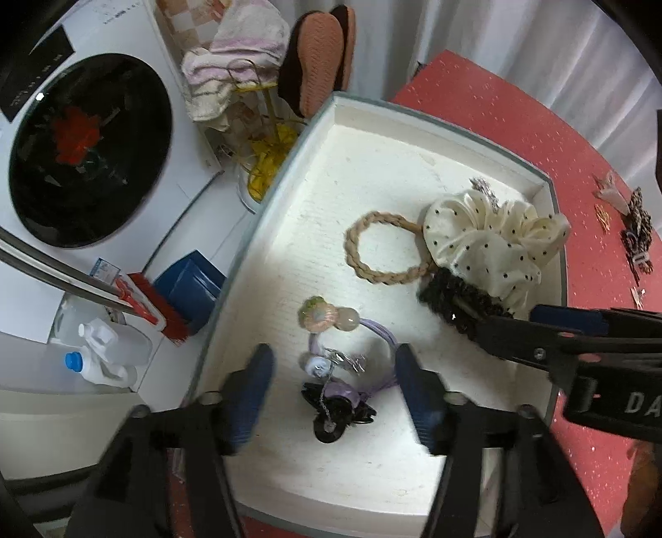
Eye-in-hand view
what is distance of the white tray @ (315, 124) to the camera
No need to be exact.
approximately 16 cm

Work out how far the point at (519, 338) is from the white tray @ (315, 124). No need to be exact.
approximately 19 cm

how far is it the point at (287, 85) to the point at (368, 148)
No need to be exact.
approximately 35 cm

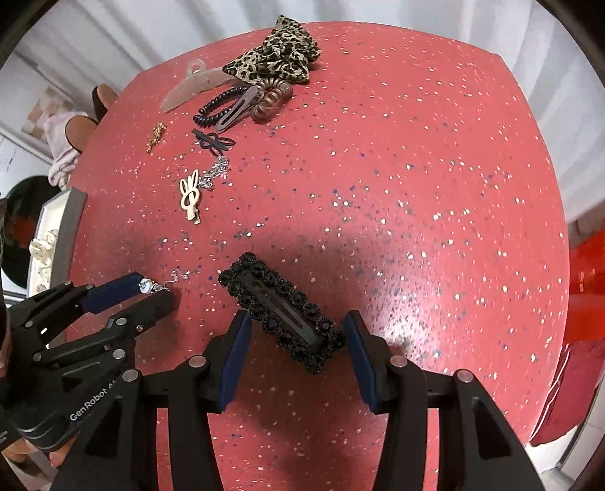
what is distance of the black beaded barrette @ (282, 310) to the camera
No need to be exact.
approximately 12 cm

Work out how far the point at (215, 193) is from the black beaded barrette @ (282, 310). No need to be exact.
approximately 11 cm

how far is it the point at (314, 373) to the point at (400, 128)
No need to be exact.
approximately 19 cm

